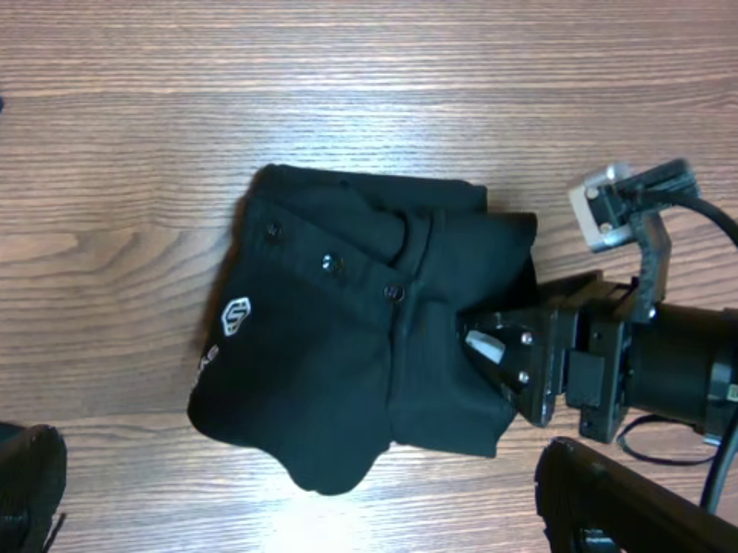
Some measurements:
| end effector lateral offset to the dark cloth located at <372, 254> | right 0.039 metres |
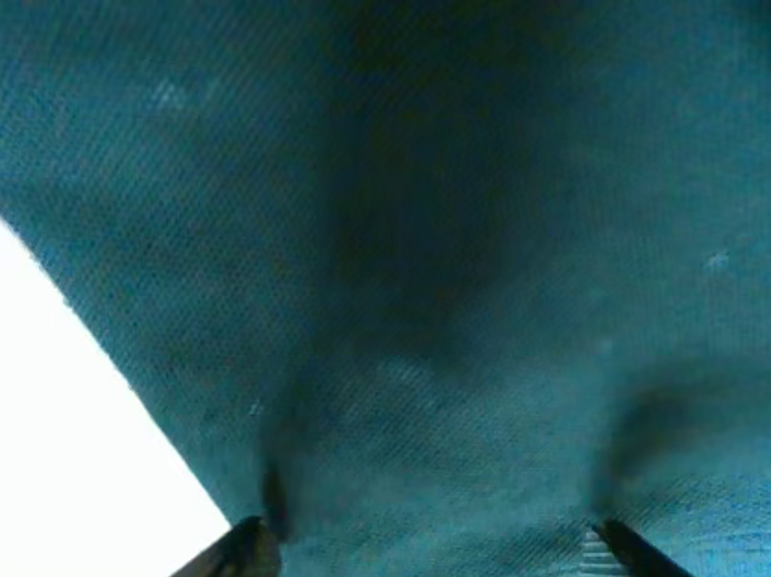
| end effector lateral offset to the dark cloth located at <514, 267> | right 0.012 metres |
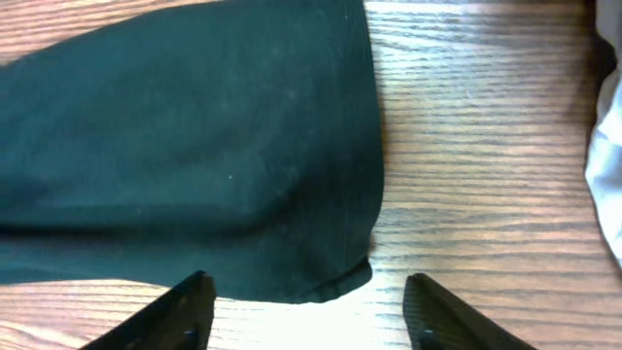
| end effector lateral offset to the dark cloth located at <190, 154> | left 0.068 metres |
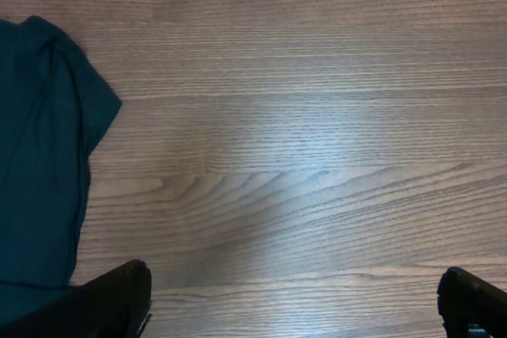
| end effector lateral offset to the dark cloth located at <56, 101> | left 0.237 metres |
